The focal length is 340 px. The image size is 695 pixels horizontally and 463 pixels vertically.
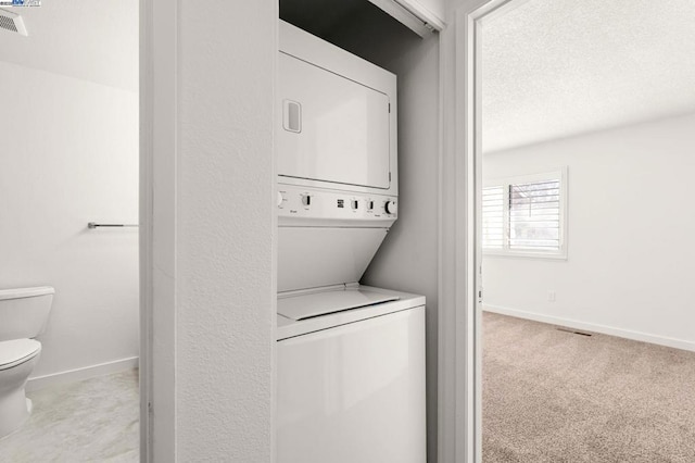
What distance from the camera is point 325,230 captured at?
1438 mm

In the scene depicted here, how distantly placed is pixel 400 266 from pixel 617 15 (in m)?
1.96

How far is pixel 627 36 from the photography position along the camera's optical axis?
85.0 inches

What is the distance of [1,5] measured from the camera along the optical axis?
1.70m

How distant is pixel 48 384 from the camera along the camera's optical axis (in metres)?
2.44

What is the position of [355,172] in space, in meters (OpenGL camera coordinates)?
(0.03, 0.25, -1.45)

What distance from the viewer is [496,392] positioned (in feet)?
8.40

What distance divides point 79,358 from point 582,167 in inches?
220

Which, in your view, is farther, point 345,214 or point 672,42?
point 672,42

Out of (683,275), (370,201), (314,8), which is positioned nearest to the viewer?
(370,201)

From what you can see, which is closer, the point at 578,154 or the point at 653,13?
the point at 653,13

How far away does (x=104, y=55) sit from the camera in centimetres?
221

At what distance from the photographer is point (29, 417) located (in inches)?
80.6

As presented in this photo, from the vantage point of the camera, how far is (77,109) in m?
2.53

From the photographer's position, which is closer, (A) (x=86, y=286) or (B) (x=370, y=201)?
(B) (x=370, y=201)

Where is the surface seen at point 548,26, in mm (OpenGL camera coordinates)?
(1249, 1269, -2098)

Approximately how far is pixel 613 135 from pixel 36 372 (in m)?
6.04

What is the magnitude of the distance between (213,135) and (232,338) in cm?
50

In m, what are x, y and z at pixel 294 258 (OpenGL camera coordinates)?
(-0.22, -0.11, -1.43)

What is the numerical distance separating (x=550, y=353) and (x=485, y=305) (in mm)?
1888

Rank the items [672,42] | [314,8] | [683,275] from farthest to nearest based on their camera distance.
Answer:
[683,275] > [672,42] > [314,8]

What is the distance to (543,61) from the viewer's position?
98.7 inches

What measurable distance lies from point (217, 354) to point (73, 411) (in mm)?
2127
